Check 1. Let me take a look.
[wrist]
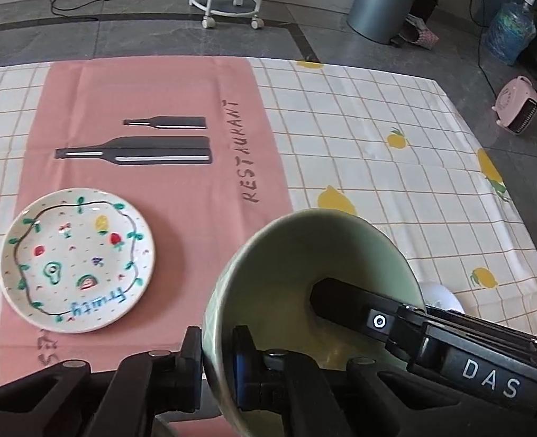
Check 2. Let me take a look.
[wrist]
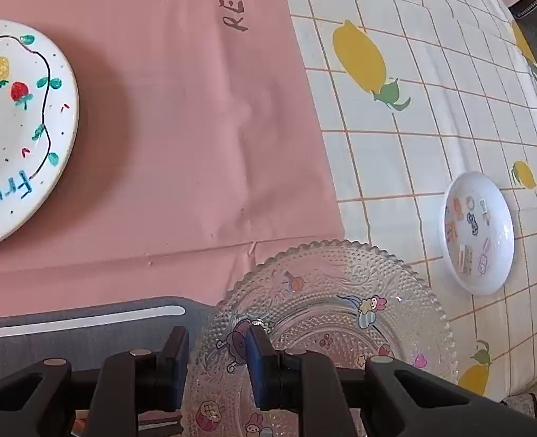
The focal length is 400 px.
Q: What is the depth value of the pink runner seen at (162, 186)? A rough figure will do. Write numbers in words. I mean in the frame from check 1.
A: sixteen inches
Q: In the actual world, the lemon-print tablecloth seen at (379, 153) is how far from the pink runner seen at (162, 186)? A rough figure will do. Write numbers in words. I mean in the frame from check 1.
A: twelve inches
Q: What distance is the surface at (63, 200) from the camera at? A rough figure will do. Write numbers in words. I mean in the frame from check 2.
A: seven inches
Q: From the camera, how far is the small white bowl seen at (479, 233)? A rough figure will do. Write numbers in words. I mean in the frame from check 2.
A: twelve inches
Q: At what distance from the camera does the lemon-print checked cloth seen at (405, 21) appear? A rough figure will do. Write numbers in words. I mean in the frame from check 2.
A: thirteen inches
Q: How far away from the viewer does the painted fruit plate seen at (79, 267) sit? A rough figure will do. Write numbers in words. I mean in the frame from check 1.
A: thirteen inches
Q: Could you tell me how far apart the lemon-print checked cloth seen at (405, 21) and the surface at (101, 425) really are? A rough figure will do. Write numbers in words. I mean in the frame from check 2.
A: fifteen inches
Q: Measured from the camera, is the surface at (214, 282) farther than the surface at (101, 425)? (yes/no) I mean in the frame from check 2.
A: yes
